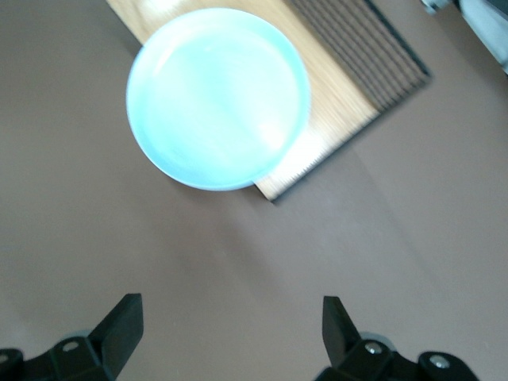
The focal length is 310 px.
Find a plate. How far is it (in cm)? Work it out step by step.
Position in the image: (219, 89)
Edges: (163, 171), (268, 23)
Size in the image = √((268 - 163)² + (171 - 23)²) = 181 px
Physical size ≈ 18.4 cm
Depth = focal length · physical size / size in the image = 310 · 18.4 / 181 = 31.5 cm
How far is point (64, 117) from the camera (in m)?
0.50
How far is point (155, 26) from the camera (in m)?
0.33
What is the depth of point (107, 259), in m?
0.49
